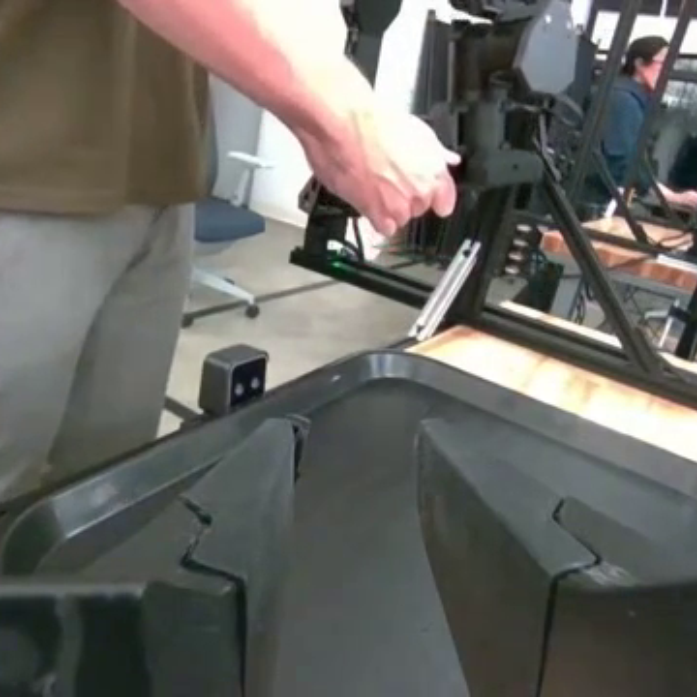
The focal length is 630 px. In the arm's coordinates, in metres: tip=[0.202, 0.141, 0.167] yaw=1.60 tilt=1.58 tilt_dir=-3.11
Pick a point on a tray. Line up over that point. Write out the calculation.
Tray: at (368, 419)
Where the gripper would land: below the picture
Gap right in the picture ~ 0.059 m
Gap up in the picture ~ 0.363 m
Picture right, in the arm's axes = (cos(yaw), sin(yaw)) = (cos(1.60), sin(1.60)) = (-0.029, 1.000)
Picture up, in the arm's axes = (-sin(yaw), cos(yaw)) = (-1.000, -0.029)
Move = gap right * picture right + gap up * picture up = 0.059 * (-0.029, 1.000) + 0.363 * (-1.000, -0.029) = (-0.365, 0.048) m
Target = tip + move = (0.202, 0.141) + (-0.365, 0.048) = (-0.163, 0.189) m
Distance to move = sqrt((-0.365)**2 + 0.048**2) = 0.368 m
Already lined up (within 0.02 m)? 0.368 >= 0.02, so no
